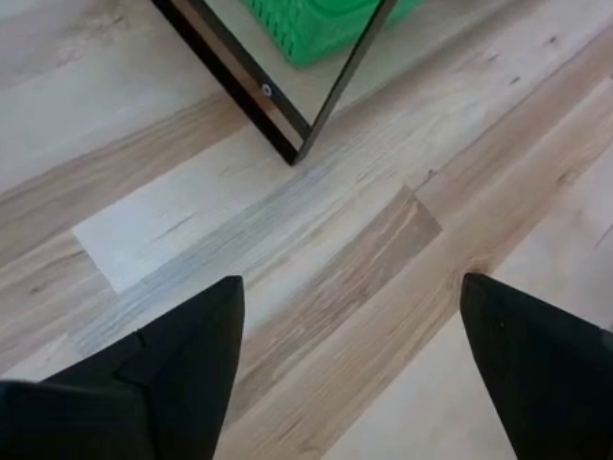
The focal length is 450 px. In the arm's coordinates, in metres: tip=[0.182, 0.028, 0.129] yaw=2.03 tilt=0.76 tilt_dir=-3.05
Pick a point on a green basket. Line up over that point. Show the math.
Green basket: at (312, 3)
Spot straight below the gripper: (245, 342)
Error right in the picture: about 0.005 m
Error up in the picture: about 0.138 m
Picture right, in the arm's axes = (cos(yaw), sin(yaw)) = (cos(2.03), sin(2.03)) = (-0.443, 0.896)
Picture up, in the arm's axes = (-sin(yaw), cos(yaw)) = (-0.896, -0.443)
Move = error right * picture right + error up * picture up = 0.005 * (-0.443, 0.896) + 0.138 * (-0.896, -0.443) = (-0.126, -0.057) m
Goal = tip + move = (0.182, 0.028) + (-0.126, -0.057) = (0.056, -0.029) m
Distance to move = sqrt((-0.126)^2 + (-0.057)^2) = 0.138 m
Lined up to begin with (within 0.02 m)? 0.138 >= 0.02, so no
